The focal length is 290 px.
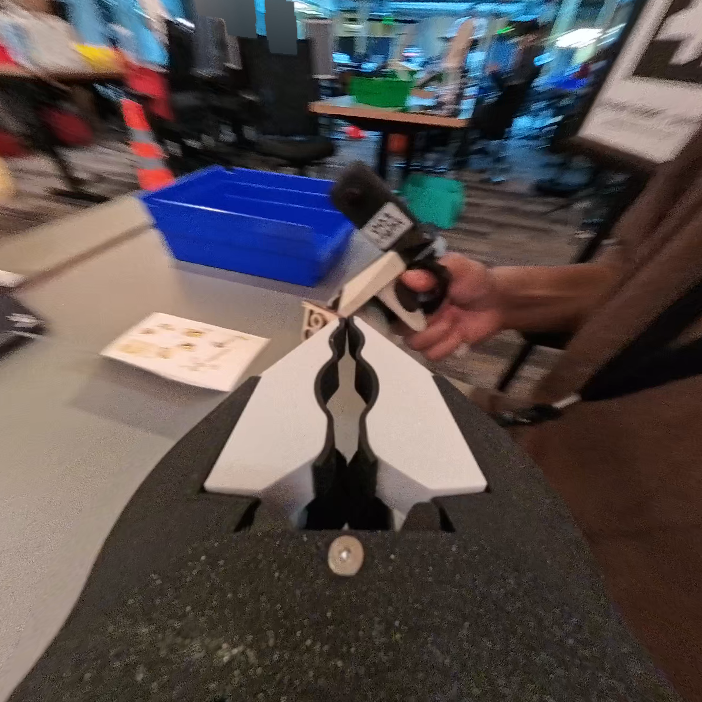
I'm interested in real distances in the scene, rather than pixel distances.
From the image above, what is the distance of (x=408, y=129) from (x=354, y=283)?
166.9cm

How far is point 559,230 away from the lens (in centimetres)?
239.8

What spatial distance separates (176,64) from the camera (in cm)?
205.3

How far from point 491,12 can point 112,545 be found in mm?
6502

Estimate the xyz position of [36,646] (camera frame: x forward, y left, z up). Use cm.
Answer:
(17.4, 18.7, -17.5)

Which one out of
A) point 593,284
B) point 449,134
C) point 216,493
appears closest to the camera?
point 216,493

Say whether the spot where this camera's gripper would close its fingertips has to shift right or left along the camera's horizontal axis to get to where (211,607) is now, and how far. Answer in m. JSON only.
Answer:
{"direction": "left", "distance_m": 0.021}

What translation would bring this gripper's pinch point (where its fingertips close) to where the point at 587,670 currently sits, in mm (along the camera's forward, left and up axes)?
(-114, -31, -56)

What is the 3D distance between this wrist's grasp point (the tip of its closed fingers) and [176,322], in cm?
32.9

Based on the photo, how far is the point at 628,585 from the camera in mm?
165

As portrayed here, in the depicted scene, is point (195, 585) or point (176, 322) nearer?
point (195, 585)

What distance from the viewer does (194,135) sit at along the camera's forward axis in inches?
94.67

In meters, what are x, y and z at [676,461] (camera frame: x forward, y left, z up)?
(0.158, -0.175, -0.060)

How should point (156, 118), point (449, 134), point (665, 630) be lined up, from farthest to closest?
point (156, 118) → point (449, 134) → point (665, 630)

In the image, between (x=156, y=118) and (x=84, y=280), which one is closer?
(x=84, y=280)

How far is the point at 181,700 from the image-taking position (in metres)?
0.036

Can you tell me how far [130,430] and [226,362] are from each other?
0.109 m

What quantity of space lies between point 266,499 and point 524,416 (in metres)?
0.280

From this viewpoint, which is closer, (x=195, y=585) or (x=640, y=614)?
(x=195, y=585)

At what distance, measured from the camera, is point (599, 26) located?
3.991 m

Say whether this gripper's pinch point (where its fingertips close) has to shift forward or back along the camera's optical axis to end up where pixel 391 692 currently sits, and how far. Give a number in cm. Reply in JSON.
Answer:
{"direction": "back", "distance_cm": 11.6}

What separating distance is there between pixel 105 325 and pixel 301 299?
0.836 ft

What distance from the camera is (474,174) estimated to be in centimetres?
345.8

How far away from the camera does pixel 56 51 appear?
71.72 inches

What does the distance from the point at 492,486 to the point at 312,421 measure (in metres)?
0.046

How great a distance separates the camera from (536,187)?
3.061 meters

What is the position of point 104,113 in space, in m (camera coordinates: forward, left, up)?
(4.133, 3.456, 3.332)
